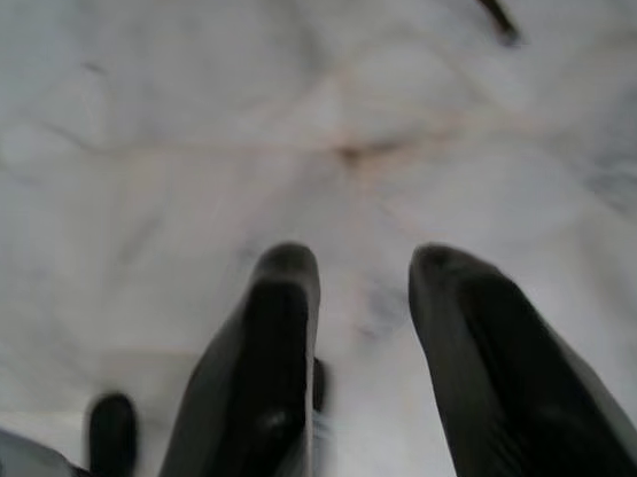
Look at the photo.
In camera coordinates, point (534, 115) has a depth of 82.2cm.
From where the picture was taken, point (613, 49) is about 84.7cm away.
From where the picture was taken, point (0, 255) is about 77.4cm away.
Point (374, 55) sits 82.8cm from the camera.
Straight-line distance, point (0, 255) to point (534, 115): 95.5cm.
